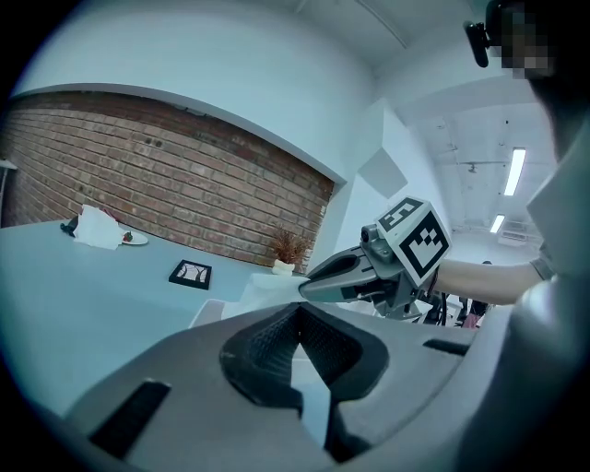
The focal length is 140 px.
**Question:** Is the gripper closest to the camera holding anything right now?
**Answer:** No, its jaws look empty.

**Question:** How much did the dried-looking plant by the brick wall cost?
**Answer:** Can't tell from the photo.

**Question:** How far is the tissue at (268,287) away from pixel (206,320), in centimeters? Round it.
**Answer:** 15 centimeters.

**Question:** What is the distance between the camera and the tissue at (268,287), in centimeters? Round it.
**Answer:** 17 centimeters.

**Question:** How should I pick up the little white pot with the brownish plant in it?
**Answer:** Grip the pot gently, avoiding the stems.

